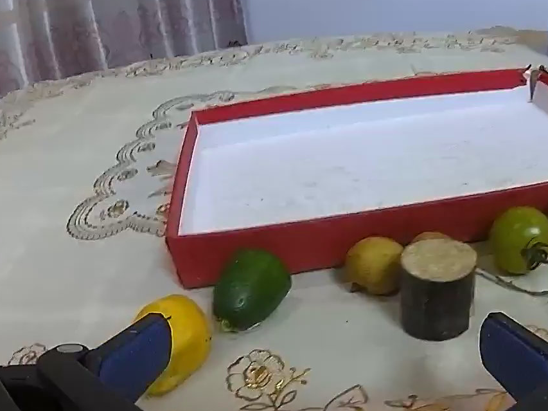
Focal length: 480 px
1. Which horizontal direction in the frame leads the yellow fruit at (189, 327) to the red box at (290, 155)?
Right
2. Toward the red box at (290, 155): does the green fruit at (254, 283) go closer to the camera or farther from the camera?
Farther
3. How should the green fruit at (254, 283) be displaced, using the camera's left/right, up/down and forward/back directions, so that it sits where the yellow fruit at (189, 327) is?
Left 2.5 centimetres, down 1.6 centimetres, back 1.9 centimetres
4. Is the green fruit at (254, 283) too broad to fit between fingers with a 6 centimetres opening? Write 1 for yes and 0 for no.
0
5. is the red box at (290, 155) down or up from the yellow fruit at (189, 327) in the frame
Up
